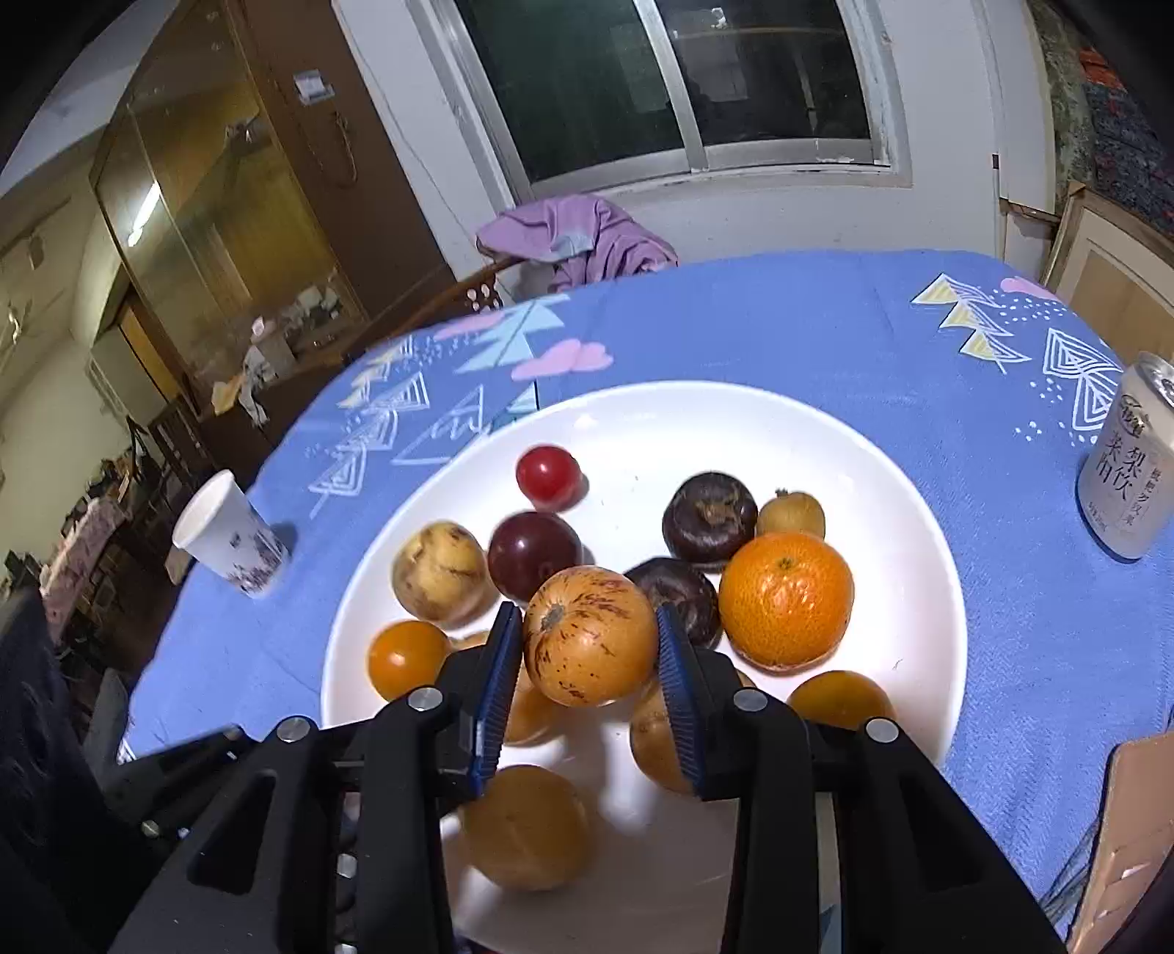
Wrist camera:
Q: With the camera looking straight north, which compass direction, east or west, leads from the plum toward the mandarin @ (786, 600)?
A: east
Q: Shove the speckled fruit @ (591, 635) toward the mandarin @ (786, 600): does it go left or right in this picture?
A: right
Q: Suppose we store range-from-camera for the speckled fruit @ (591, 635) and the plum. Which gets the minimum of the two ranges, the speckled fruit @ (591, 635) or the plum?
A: the speckled fruit
